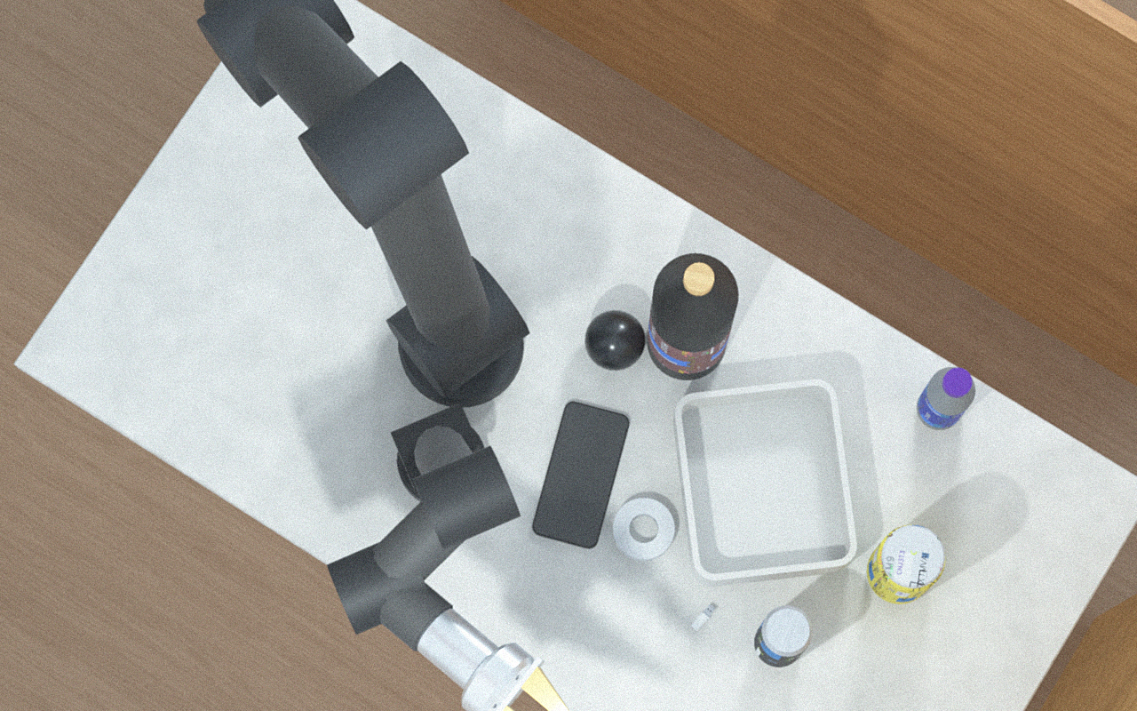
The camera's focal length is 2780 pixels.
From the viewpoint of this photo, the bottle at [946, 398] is ten feet away.
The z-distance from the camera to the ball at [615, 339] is ten feet.
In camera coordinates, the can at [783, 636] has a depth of nine feet.
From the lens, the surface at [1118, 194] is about eleven feet away.
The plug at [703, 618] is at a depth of ten feet.
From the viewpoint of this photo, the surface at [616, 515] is ten feet away.
